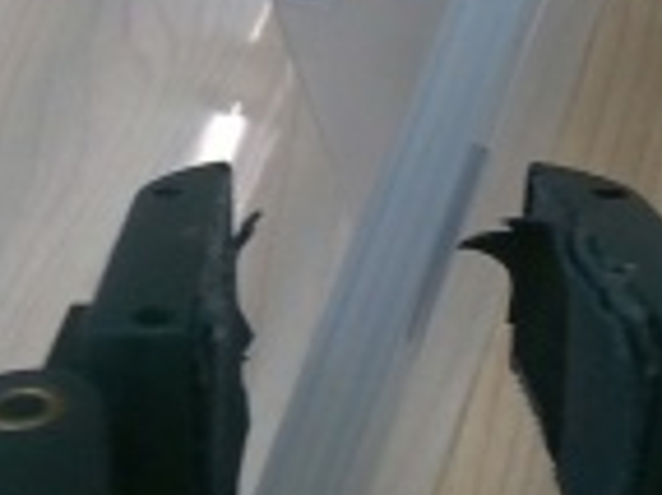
- what depth is the spot at pixel x=122, y=363 at
[cm]
= 8
- please estimate depth for the spot at pixel x=76, y=395
[cm]
= 8
- How far off is the spot at pixel x=150, y=279 from whoever took this picture? [cm]
= 9
